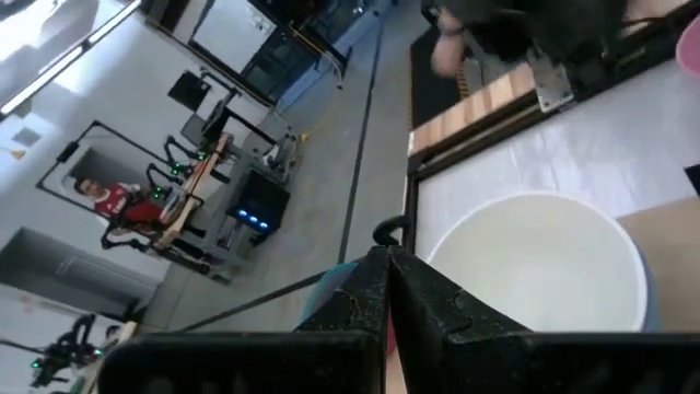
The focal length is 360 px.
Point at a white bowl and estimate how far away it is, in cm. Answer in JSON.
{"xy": [543, 257], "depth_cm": 27.4}
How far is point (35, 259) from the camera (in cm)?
397.6
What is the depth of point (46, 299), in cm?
406.7
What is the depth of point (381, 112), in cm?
306.1
